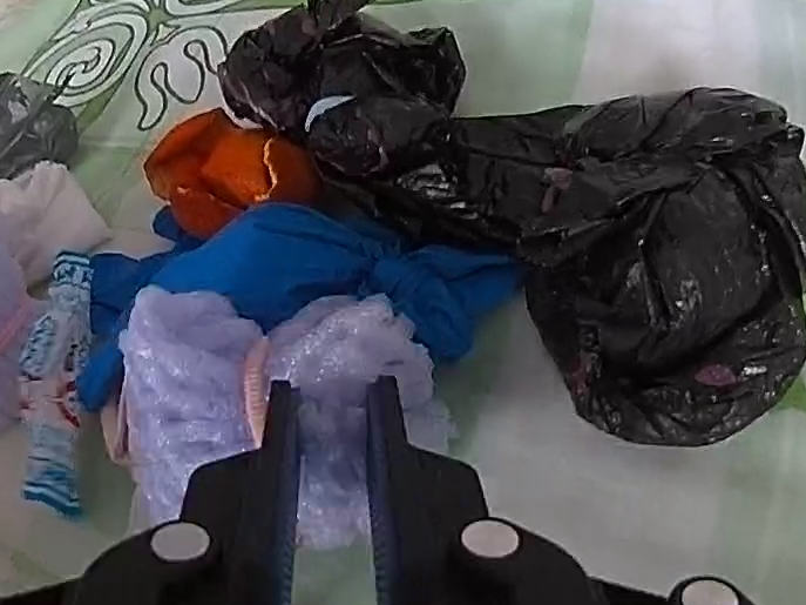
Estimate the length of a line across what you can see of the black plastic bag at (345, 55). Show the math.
Physical size ≈ 7.9 cm
Opposite edges: (220, 80), (452, 34)
Size in the image = √((452 - 220)² + (80 - 34)²) = 237 px
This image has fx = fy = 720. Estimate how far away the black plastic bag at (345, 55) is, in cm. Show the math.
Depth = focal length × physical size / size in the image = 720 × 7.9 / 237 = 24.0 cm
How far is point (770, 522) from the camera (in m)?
0.12
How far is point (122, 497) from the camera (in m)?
0.20
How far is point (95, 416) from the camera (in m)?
0.21
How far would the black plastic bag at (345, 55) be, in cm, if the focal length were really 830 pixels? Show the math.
Depth = focal length × physical size / size in the image = 830 × 7.9 / 237 = 27.7 cm
